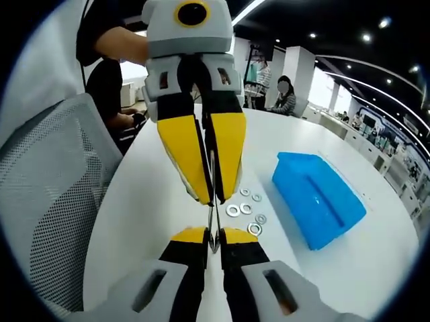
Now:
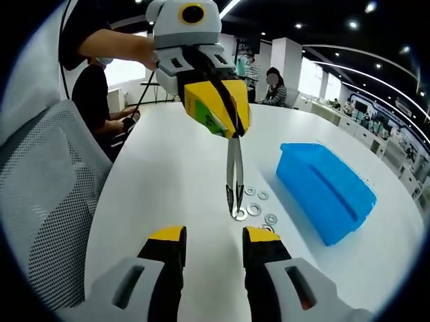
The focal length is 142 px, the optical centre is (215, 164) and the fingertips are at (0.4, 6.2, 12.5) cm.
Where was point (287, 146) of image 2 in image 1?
[283, 155]
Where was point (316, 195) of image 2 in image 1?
[304, 202]
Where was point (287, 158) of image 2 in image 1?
[283, 166]
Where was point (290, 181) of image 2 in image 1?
[284, 188]
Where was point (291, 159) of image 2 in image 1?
[287, 167]
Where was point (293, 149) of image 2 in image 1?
[290, 159]
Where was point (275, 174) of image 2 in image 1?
[271, 180]
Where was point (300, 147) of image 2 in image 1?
[297, 157]
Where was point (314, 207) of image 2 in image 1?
[302, 213]
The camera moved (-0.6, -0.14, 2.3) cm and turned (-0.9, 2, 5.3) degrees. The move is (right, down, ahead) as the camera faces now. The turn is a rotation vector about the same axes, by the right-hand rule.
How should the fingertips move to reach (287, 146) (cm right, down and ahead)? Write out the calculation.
In image 1: (283, 155)
Lens distortion: too large to triangulate
Depth by eye ≈ 20.3 cm
Right of the camera ≈ 11.3 cm
Down from the camera ≈ -2.8 cm
Offset = (right, down, depth) - fingertips = (11.3, -2.8, 20.3) - (0.4, 6.2, 12.5) = (10.9, -9.0, 7.8) cm
Between the fingers? no
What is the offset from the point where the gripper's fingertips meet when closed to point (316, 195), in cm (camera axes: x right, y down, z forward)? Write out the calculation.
In image 1: (304, 202)
Lens distortion: too large to triangulate
Depth by eye ≈ 14.1 cm
Right of the camera ≈ 12.4 cm
Down from the camera ≈ 3.9 cm
Offset = (right, down, depth) - fingertips = (12.4, 3.9, 14.1) - (0.4, 6.2, 12.5) = (12.0, -2.3, 1.6) cm
Between the fingers? no
